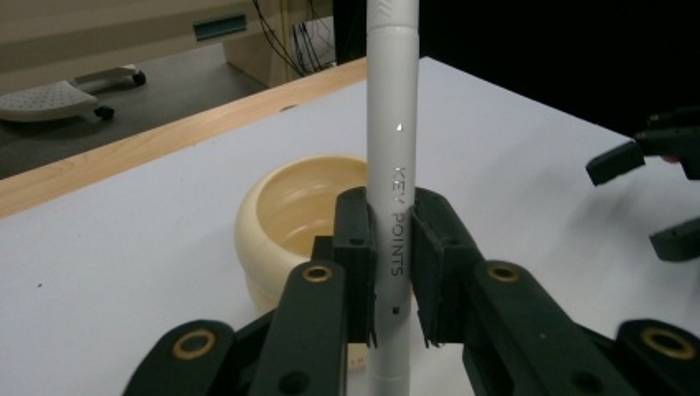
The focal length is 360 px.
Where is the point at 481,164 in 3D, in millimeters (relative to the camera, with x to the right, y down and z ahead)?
(139, -36, 381)

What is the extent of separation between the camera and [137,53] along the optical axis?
1255mm

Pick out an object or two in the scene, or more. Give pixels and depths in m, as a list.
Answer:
- pot [284,216]: 0.215 m
- pen [392,165]: 0.090 m

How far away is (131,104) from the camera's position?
160.3cm

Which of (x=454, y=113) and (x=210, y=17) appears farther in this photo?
(x=210, y=17)

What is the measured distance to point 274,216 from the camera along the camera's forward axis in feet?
0.672

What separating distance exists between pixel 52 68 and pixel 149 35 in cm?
31.5

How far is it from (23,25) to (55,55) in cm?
9.7

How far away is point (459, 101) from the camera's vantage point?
0.483m

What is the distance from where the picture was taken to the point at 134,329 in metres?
0.233

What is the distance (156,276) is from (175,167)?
0.132 m

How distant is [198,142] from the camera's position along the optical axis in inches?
16.72

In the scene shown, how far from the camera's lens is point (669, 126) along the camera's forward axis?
28.2 cm

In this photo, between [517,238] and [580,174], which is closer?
[517,238]

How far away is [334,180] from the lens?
0.222 meters

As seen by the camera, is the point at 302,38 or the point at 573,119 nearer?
the point at 573,119

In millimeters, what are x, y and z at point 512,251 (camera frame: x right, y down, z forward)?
(133, 44, 293)

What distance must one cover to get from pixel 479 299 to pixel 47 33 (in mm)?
1450
